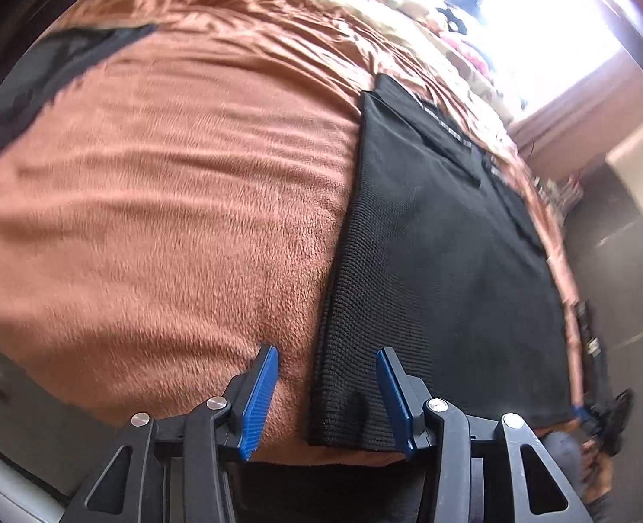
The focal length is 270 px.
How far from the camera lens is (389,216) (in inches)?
7.24

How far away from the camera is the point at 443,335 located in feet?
0.528

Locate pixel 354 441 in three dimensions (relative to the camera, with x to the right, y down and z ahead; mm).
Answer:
(14, 75, 92)

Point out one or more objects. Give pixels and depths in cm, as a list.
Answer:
- black garment (444, 261): 20.0 cm
- rust-coloured bedspread (172, 200): 11.5 cm

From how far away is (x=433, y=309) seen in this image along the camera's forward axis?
0.166 m

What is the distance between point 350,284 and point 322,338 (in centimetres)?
3.3

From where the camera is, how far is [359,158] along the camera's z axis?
210 mm

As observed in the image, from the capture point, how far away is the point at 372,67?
0.446m

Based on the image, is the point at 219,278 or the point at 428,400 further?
the point at 219,278

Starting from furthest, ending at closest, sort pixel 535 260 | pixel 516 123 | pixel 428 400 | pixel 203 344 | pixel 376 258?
pixel 516 123 > pixel 535 260 > pixel 376 258 > pixel 203 344 > pixel 428 400

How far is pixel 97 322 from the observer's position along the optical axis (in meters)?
0.073

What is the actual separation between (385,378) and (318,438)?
3.8 cm

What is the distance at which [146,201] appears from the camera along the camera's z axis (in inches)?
4.20

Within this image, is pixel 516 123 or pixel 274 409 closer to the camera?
pixel 274 409

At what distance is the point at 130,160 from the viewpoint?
112 millimetres

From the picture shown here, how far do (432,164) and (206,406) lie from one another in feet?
1.051

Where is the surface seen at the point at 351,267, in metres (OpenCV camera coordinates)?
(0.016, 0.003, 0.144)

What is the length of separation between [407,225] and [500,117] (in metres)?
1.835
